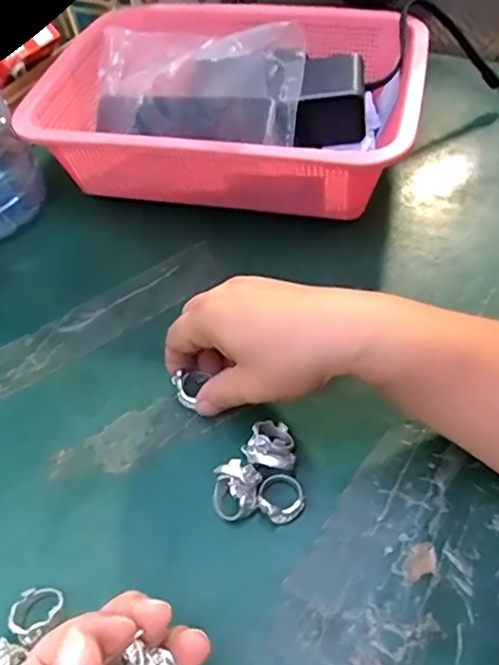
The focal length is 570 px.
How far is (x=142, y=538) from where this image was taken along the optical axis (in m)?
0.30

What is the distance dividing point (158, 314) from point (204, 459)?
12.1cm

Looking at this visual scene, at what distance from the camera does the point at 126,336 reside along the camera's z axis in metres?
0.39

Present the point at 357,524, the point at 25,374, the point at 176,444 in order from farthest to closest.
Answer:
the point at 25,374
the point at 176,444
the point at 357,524

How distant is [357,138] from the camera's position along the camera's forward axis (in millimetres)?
470

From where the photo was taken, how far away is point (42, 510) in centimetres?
32.0

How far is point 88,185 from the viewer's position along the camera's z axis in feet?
1.55

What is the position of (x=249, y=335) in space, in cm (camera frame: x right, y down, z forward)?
(0.0, 0.1, 27.9)

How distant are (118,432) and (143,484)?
0.128 feet

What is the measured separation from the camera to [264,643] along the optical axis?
26.8cm

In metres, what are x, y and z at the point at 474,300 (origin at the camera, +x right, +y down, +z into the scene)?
(0.156, -0.022, 0.390)

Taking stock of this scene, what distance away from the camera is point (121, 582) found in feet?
0.94

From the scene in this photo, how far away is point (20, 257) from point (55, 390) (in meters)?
0.14

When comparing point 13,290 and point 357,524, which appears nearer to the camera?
point 357,524

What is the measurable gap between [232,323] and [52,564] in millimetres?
160

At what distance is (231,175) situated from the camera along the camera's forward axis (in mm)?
415

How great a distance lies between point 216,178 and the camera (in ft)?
1.38

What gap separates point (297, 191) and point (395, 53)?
0.560ft

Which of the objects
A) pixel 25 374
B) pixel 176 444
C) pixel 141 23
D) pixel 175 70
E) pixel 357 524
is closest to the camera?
pixel 357 524

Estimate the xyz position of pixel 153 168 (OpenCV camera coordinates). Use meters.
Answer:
(-0.073, -0.124, 0.430)

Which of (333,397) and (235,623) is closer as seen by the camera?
(235,623)

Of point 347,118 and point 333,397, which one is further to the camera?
point 347,118

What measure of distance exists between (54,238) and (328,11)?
0.31 metres
